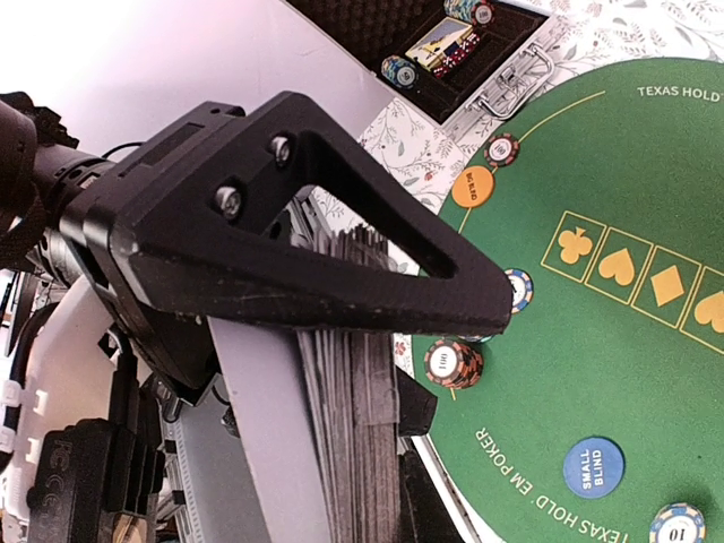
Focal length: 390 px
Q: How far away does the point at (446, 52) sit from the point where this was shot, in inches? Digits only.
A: 18
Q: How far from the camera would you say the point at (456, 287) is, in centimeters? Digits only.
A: 8
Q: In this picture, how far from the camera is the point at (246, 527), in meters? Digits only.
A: 0.46
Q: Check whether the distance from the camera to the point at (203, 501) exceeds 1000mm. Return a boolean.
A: false
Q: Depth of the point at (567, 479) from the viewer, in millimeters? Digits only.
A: 239
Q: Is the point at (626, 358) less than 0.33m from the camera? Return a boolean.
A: true
